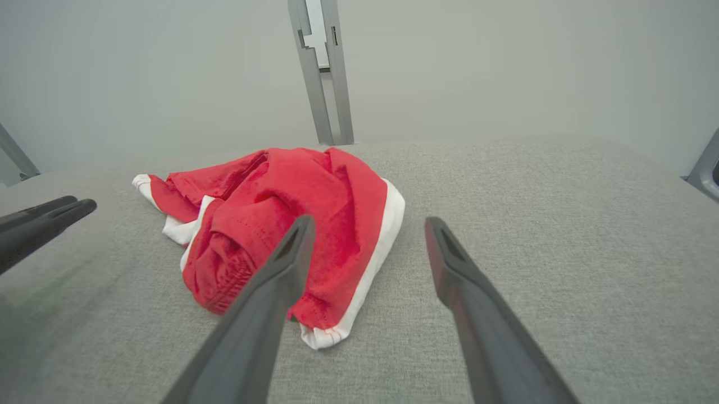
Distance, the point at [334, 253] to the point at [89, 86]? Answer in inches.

roughly 35.0 inches

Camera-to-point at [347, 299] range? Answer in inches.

roughly 6.7 inches

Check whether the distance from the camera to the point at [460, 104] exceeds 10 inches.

yes

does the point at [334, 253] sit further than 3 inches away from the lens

yes

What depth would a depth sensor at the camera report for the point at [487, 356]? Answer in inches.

roughly 2.4 inches

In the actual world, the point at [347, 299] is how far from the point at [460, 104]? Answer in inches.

roughly 24.0 inches

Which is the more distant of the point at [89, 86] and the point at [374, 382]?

the point at [89, 86]

